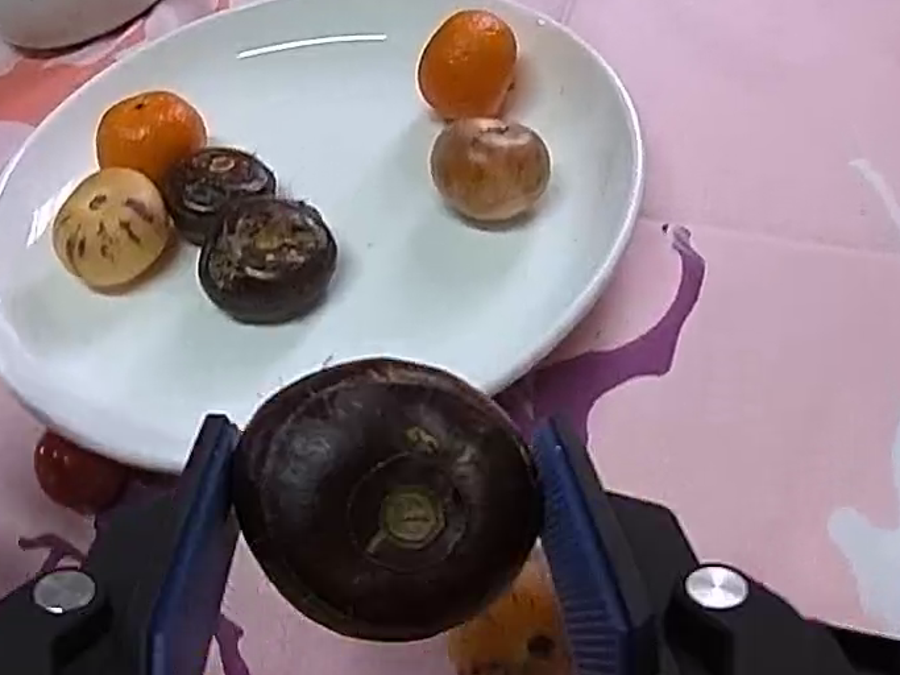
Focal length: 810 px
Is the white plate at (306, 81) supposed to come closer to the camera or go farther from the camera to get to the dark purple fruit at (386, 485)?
closer
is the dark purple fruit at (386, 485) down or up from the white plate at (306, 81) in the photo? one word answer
down
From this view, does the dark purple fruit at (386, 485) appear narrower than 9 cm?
yes
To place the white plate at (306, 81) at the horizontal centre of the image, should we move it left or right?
right
